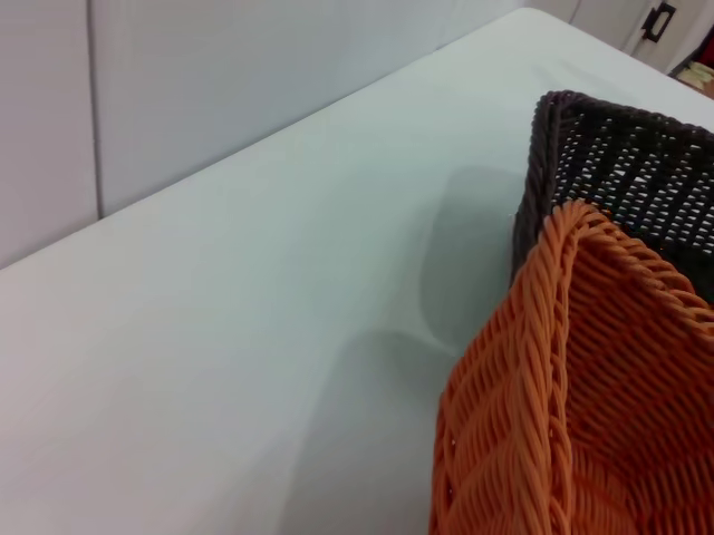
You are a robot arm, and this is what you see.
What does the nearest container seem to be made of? It seems to be made of woven wicker-like strands, possibly plastic.
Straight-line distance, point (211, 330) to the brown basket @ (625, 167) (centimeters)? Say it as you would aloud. Thirty-six centimetres
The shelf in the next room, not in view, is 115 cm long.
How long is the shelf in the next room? 115 cm
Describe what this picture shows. Two woven baskets, one orange and one dark, sit side by side on a white surface next to a pale wall or panel.
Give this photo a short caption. Orange and dark woven baskets on white
